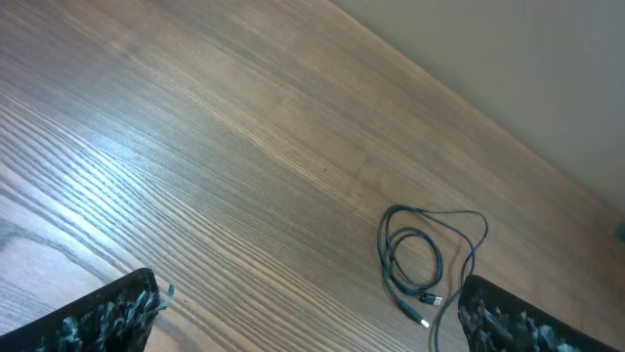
1. Where is the small plug near 428,298 left-right relative to the gripper fingers, and how far? Roughly is fine.
Right by 16 centimetres
2. Estimate how far from the lens the small plug near 428,298 is. Roughly is fine.
45 centimetres
